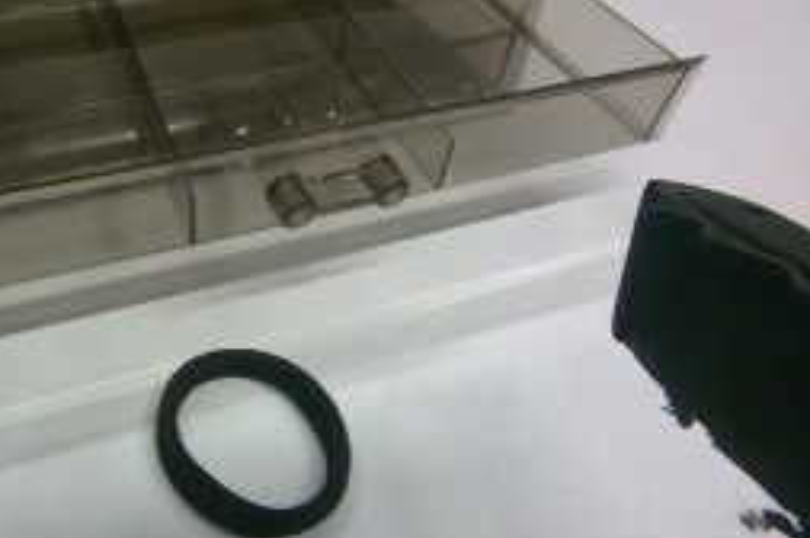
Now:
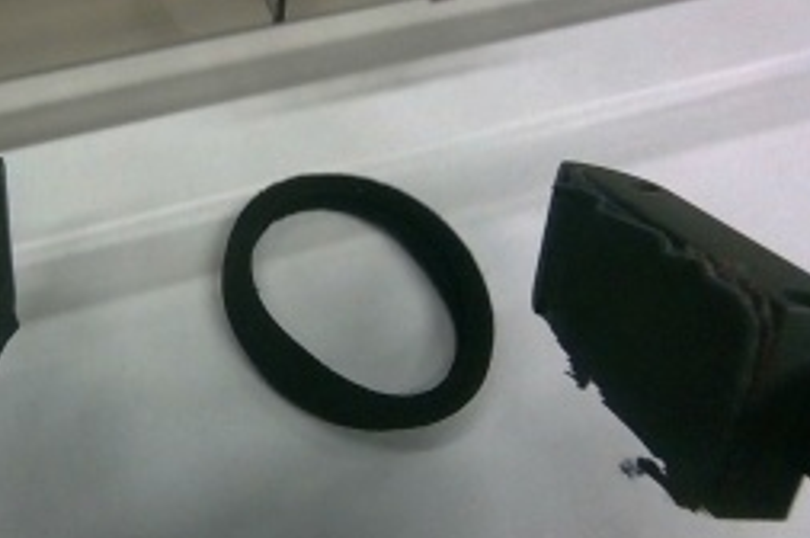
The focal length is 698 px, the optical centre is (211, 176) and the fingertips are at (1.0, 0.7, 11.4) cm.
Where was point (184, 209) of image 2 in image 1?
[130, 379]
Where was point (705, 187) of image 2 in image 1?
[516, 353]
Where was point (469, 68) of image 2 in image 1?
[344, 269]
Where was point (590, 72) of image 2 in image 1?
[433, 269]
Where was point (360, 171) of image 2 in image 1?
[261, 347]
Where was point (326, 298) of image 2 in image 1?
[233, 441]
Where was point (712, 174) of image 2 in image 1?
[523, 343]
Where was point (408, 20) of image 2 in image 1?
[298, 235]
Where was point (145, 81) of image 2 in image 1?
[107, 282]
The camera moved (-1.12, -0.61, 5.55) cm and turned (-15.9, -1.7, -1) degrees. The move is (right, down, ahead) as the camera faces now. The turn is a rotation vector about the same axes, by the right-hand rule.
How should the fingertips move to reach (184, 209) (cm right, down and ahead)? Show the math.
Match in image 1: (130, 379)
Lens distortion: small
With the camera's turn undone = (130, 379) rotated by (15.9, 1.7, 1) degrees = (152, 178)
Parallax in x = 152 - 184 = -32 px
Pixels from centre = 152 - 211 = -59 px
Depth = (focal length × move right - pixels from centre × move ahead) / parallax = (698 × (-1.12) - (-59) × 5.55) / (-32) = (-781.76 - (-327.45)) / (-32) = -454.31 / (-32) = 14.2 cm
Right of the camera = (x - centre x) × depth / focal length = (184 - 211) × 14.2 / 698 = -0.5 cm
Down from the camera = (y - centre y) × depth / focal length = (209 - 176) × 14.2 / 698 = 0.7 cm
From the fingertips = (right, down, depth) - fingertips = (-0.5, 0.7, 14.2) - (1.0, 0.7, 11.4) = (-1.5, 0.0, 2.8) cm
Is that point where the fingertips would close? no
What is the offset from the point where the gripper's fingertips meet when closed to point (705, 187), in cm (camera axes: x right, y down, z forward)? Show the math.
Match in image 1: (516, 353)
Lens distortion: small
With the camera's turn undone = (516, 353) rotated by (15.9, 1.7, 1) degrees = (530, 162)
Parallax in x = 530 - 705 = -175 px
Pixels from centre = 530 - 211 = 319 px
Depth = (focal length × move right - pixels from centre × move ahead) / parallax = (698 × (-1.12) - 319 × 5.55) / (-175) = (-781.76 - 1770.45) / (-175) = -2552.21 / (-175) = 14.6 cm
Right of the camera ≈ 10.5 cm
Down from the camera ≈ 0.2 cm
From the fingertips = (right, down, depth) - fingertips = (10.5, 0.2, 14.6) - (1.0, 0.7, 11.4) = (9.5, -0.5, 3.2) cm
Is that point where the fingertips would close? no
